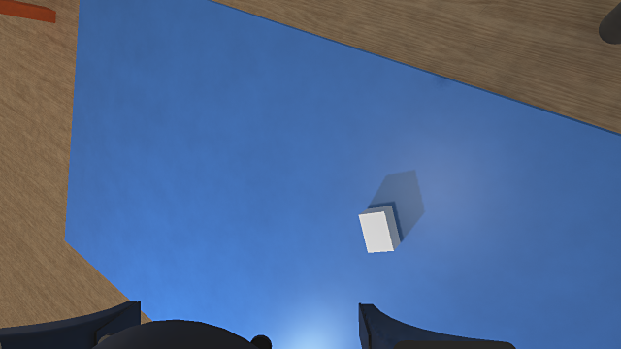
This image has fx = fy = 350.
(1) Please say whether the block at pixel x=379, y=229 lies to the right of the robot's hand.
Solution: Yes
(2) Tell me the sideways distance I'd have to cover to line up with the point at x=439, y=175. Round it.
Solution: 16 cm to the right, more or less.
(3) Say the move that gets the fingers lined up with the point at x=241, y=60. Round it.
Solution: Move 9 cm to the left and 23 cm up to align with the point at x=241, y=60.
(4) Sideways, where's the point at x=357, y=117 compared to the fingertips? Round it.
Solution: That's 8 cm to the right.
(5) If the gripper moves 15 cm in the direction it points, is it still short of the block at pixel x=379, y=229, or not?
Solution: Yes
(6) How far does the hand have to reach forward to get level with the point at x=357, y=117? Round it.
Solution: I'd say 29 cm.
